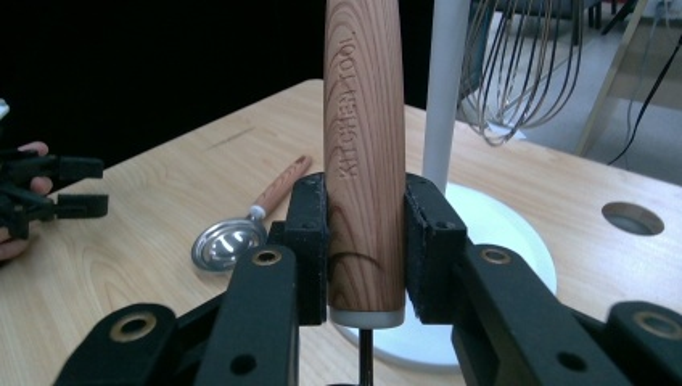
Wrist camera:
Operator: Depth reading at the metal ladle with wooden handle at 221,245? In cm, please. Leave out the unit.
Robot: 33.8
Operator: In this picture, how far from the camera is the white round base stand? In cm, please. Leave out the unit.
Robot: 25.0
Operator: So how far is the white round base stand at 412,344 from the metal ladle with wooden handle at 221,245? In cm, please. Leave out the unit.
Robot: 19.8
